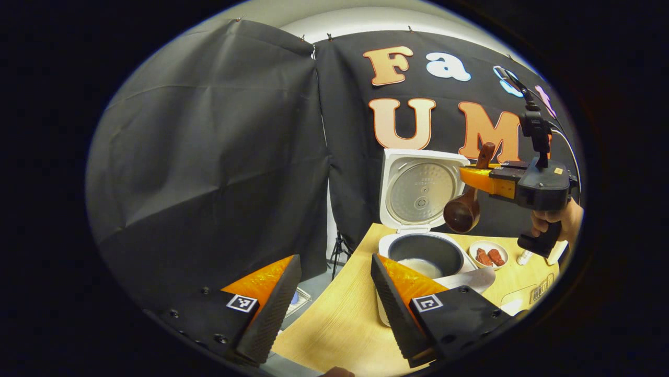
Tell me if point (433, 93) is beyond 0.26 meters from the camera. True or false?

True.

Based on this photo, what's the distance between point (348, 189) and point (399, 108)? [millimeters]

Close to 621 millimeters.

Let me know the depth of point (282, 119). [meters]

About 0.643 meters from the camera.

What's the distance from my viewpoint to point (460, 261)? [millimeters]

Around 284 millimeters.

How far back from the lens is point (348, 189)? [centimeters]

Roughly 104.1 centimeters.

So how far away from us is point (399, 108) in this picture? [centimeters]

It's roughly 68.7 centimeters from the lens.

